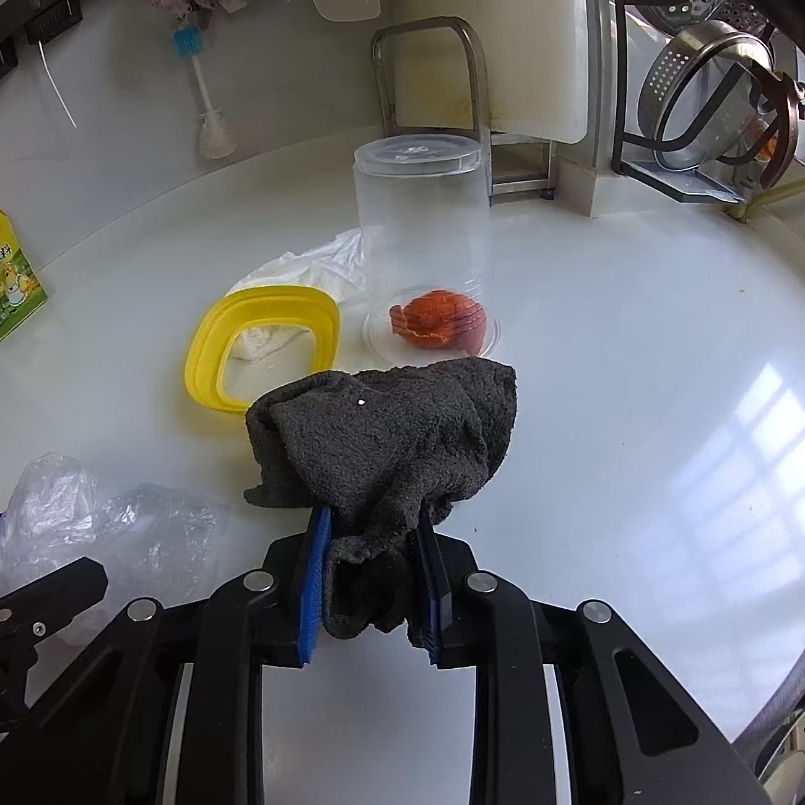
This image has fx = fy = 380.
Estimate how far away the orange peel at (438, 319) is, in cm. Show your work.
Actual size ≈ 4.4 cm
Endpoints: (390, 312), (486, 326)
Size in the image = sqrt((486 - 390)^2 + (326 - 312)^2) = 97 px
Depth = focal length * actual size / size in the image = 380 * 4.4 / 97 = 17.2 cm
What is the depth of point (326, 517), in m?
0.105
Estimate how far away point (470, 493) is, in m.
0.126
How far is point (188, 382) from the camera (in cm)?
16.2
